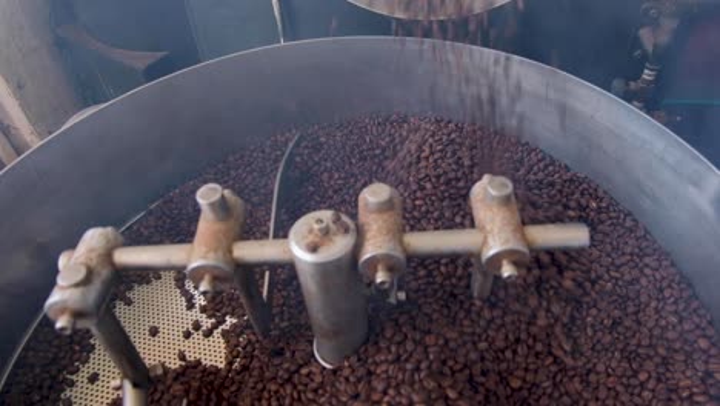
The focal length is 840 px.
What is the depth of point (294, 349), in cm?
91.2
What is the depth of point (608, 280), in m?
0.958
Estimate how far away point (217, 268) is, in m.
0.754
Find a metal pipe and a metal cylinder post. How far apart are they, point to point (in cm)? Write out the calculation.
Metal pipe: pixel (413, 246), depth ≈ 75.9 cm
Metal cylinder post: pixel (330, 283), depth ≈ 76.3 cm
Offset in the image plane ≈ 8.2 cm
Depth offset = 76.3 - 75.9 = 0.4 cm
Total distance = sqrt(offset in the image plane^2 + depth offset^2) = sqrt(8.2^2 + 0.4^2) = 8.2 cm
